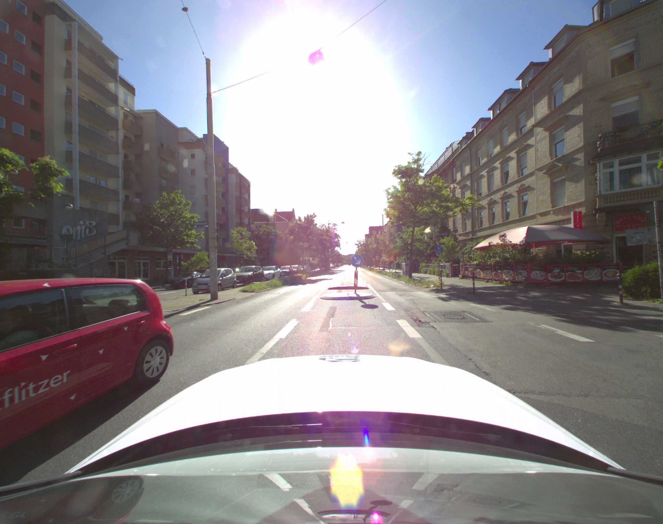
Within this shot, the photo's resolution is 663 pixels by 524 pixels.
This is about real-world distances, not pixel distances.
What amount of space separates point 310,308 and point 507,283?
41.7 feet

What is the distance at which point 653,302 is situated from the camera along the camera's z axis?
846 cm

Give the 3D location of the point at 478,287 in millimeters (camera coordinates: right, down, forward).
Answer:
(8037, 1518, 13957)

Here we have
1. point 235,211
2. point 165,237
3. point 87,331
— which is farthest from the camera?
point 235,211

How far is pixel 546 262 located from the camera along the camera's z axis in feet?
42.6

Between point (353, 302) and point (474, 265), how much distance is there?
536 inches

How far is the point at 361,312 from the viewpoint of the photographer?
7.75 meters

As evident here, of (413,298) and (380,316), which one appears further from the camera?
(413,298)

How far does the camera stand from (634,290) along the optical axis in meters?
9.25

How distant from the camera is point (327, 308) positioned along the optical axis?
8435 millimetres

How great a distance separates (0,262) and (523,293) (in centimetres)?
2804

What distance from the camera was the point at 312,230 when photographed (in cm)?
3416

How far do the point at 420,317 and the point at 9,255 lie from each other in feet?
75.3

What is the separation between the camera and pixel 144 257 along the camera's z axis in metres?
28.7

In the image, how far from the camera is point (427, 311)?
25.0ft

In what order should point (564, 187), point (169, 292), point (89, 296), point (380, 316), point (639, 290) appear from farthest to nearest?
point (564, 187) → point (639, 290) → point (380, 316) → point (169, 292) → point (89, 296)

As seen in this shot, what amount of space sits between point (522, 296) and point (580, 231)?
8.99 m

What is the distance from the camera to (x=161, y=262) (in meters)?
31.3

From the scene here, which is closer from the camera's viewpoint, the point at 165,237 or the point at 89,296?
the point at 89,296

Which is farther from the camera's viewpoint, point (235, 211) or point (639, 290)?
point (235, 211)

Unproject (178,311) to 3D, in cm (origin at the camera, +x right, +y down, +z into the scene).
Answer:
(-248, 79, 390)

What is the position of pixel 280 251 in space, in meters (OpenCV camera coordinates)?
(-12.61, -2.09, 55.94)

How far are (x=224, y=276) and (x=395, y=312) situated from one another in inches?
518
